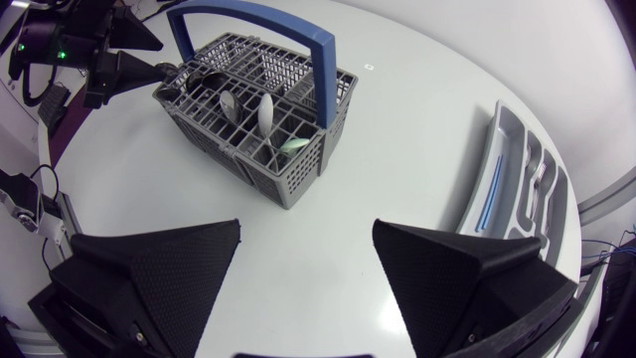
* **point <491, 210> depth value:** 282 mm.
* **the basket at <288, 174> distance from lens:** 203 mm.
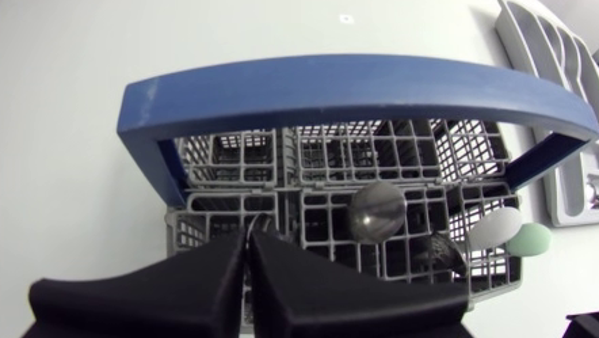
* **the white spoon at <495, 227> depth value:** 146 mm.
* **point <7, 188> distance from lens:** 244 mm.
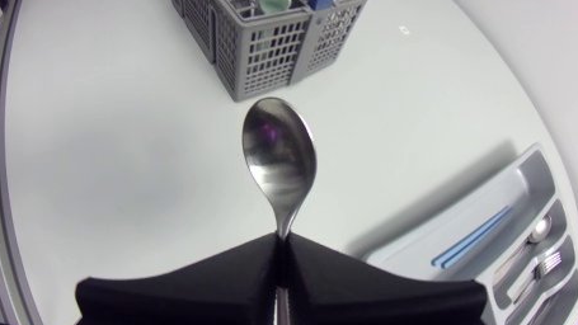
* **point <83, 5> depth value:** 325 mm.
* **the metal spoon at <276, 158> distance from lens:** 105 mm.
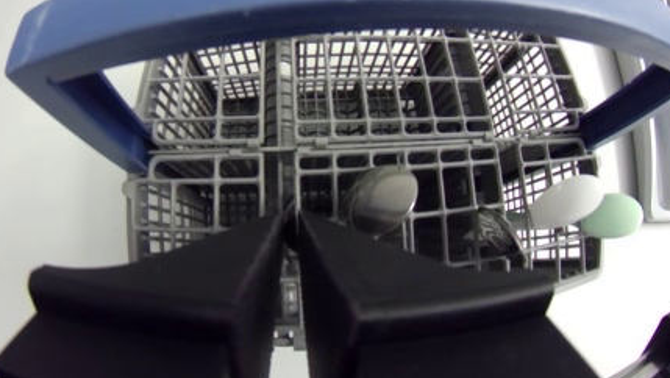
* **the white spoon at <569, 200> depth value:** 127 mm.
* **point <52, 180> distance from lens:** 234 mm.
